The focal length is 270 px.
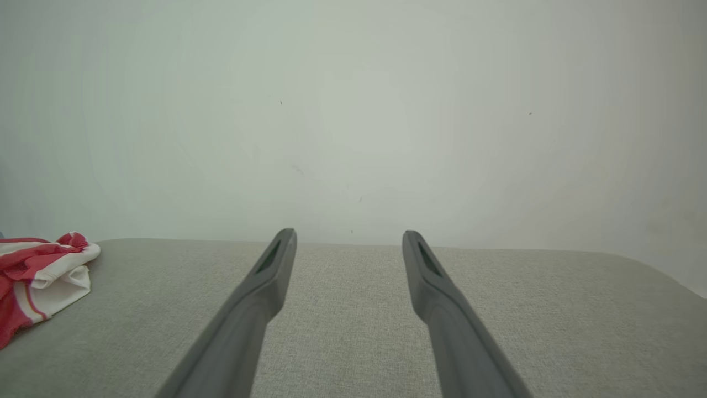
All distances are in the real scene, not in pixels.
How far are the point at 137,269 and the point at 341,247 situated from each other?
0.321m

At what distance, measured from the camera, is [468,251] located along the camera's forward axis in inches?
16.36

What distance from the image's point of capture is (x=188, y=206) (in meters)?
0.767

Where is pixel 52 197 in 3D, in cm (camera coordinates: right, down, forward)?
(-95.2, -0.7, 82.9)

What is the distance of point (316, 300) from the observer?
0.314 meters

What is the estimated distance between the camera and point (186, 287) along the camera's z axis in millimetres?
365

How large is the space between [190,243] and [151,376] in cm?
29.6

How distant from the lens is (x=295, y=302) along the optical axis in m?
0.313

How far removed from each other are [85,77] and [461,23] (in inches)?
35.73

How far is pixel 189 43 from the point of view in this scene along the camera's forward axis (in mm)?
607

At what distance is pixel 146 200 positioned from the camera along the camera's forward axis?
30.78 inches

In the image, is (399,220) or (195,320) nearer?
(195,320)

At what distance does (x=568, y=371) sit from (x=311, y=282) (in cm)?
27.1

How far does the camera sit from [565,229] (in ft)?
2.080

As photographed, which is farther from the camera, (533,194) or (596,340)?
(533,194)

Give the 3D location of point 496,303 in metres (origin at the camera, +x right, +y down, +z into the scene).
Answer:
(0.163, 0.116, 0.300)

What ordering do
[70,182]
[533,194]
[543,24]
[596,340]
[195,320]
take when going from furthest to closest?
[70,182] → [533,194] → [543,24] → [195,320] → [596,340]

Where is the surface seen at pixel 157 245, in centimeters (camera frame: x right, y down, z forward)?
(-35.9, 8.6, 50.1)

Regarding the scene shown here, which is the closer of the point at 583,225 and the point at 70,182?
the point at 583,225

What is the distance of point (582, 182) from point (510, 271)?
15.79 inches

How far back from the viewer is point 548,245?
652 mm

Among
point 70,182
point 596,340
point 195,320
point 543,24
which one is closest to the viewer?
point 596,340

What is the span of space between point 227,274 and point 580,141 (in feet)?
2.357
